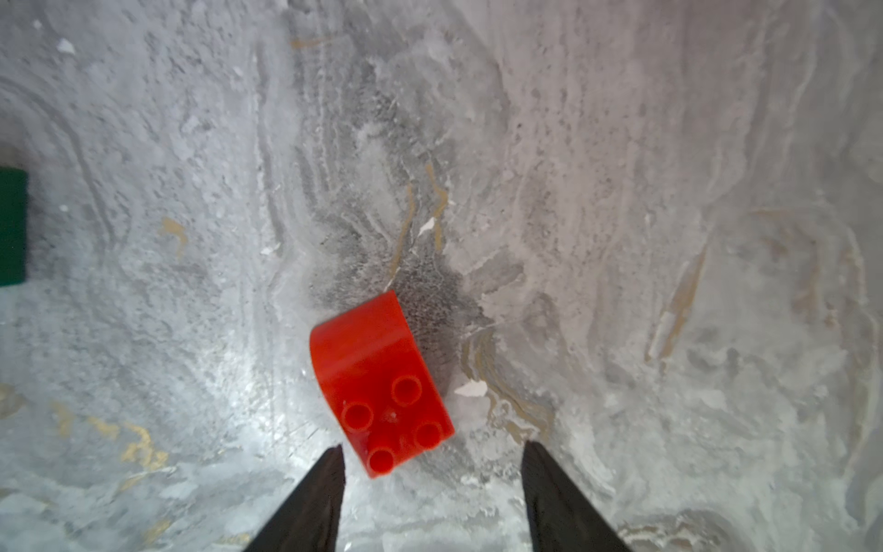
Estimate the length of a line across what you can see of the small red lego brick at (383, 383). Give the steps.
Real span: about 3.0 cm
Edge pixels: (331, 407), (425, 365)
Apparent span = sqrt((425 - 331)^2 + (407 - 365)^2) = 103 px
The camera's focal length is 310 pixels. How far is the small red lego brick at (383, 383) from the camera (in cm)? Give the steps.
Distance = focal length * real span / apparent span = 310 * 3.0 / 103 = 9.0 cm
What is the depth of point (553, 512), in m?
0.07
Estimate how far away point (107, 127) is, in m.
0.09
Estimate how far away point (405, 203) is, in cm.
10.4
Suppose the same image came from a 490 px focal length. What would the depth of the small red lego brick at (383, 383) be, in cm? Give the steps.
Distance = focal length * real span / apparent span = 490 * 3.0 / 103 = 14.3 cm
